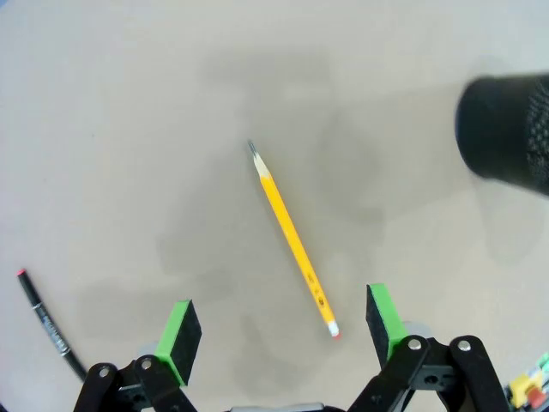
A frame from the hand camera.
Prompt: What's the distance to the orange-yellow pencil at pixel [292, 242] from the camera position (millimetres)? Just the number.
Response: 204

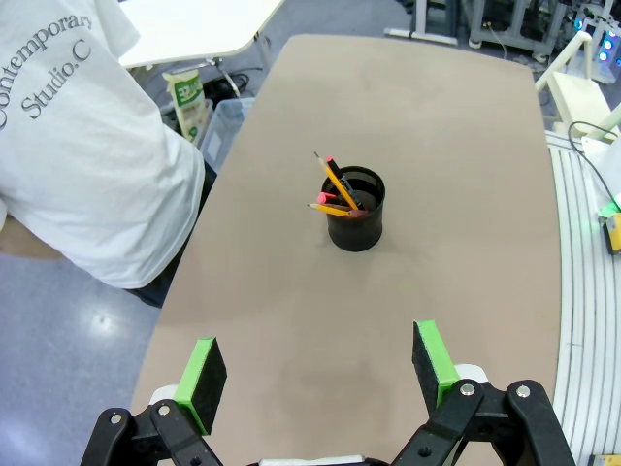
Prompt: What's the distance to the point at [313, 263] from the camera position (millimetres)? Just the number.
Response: 521

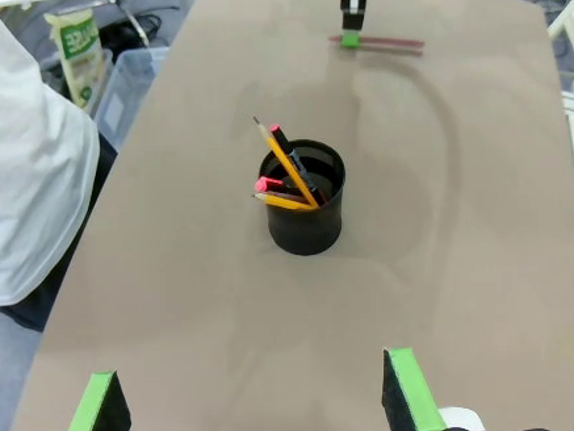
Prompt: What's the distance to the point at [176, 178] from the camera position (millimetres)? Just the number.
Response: 582

